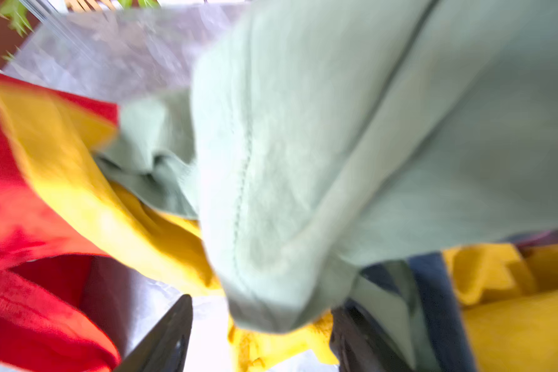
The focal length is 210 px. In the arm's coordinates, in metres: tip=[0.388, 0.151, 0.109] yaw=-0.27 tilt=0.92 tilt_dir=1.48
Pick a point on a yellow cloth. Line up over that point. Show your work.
Yellow cloth: at (504, 284)
Spot straight below the gripper: (257, 306)
Gap right in the picture ~ 0.118 m
Gap up in the picture ~ 0.007 m
Picture right, in the arm's axes = (cos(yaw), sin(yaw)) = (cos(-0.27), sin(-0.27)) = (0.964, -0.267)
Picture up, in the arm's axes = (-sin(yaw), cos(yaw)) = (0.267, 0.964)
Move = gap right * picture right + gap up * picture up = 0.118 * (0.964, -0.267) + 0.007 * (0.267, 0.964) = (0.116, -0.025) m
New position = tip + move = (0.388, 0.151) + (0.116, -0.025) = (0.504, 0.126) m
Distance to move = sqrt(0.116**2 + (-0.025)**2) = 0.119 m
Already lined up (within 0.02 m)? 0.119 >= 0.02, so no
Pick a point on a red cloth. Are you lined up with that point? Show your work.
Red cloth: at (22, 230)
Spot straight below the gripper: (257, 306)
Gap right in the picture ~ -0.116 m
Gap up in the picture ~ 0.032 m
Picture right, in the arm's axes = (cos(yaw), sin(yaw)) = (cos(-0.27), sin(-0.27)) = (0.964, -0.267)
Picture up, in the arm's axes = (-sin(yaw), cos(yaw)) = (0.267, 0.964)
Move = gap right * picture right + gap up * picture up = -0.116 * (0.964, -0.267) + 0.032 * (0.267, 0.964) = (-0.103, 0.062) m
New position = tip + move = (0.388, 0.151) + (-0.103, 0.062) = (0.285, 0.213) m
Distance to move = sqrt((-0.103)**2 + 0.062**2) = 0.120 m
Lined up (within 0.02 m)? 0.120 >= 0.02, so no
